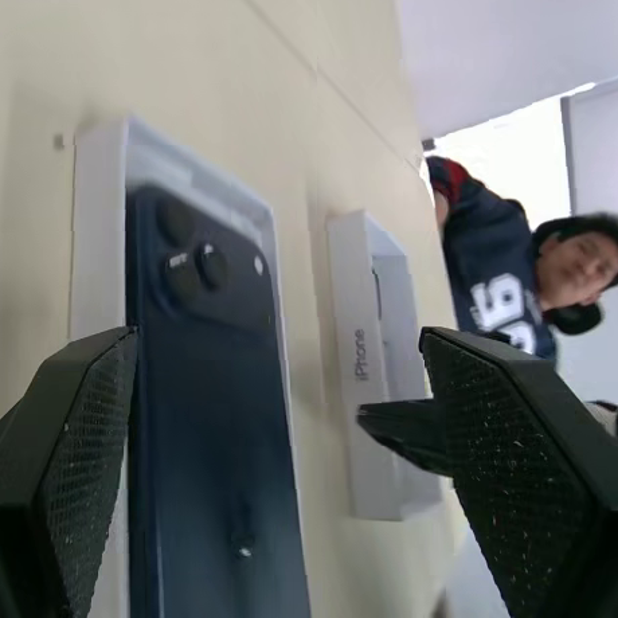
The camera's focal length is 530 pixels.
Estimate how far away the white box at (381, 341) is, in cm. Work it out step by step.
True size ≈ 18.8 cm
Edge pixels: (368, 215), (400, 519)
Size in pixels = √((400 - 368)² + (519 - 215)²) = 306 px
Distance from the camera = focal length × true size / size in pixels = 530 × 18.8 / 306 = 32.6 cm
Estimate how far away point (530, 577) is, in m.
0.07
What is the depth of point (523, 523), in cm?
6.9
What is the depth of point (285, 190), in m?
0.31
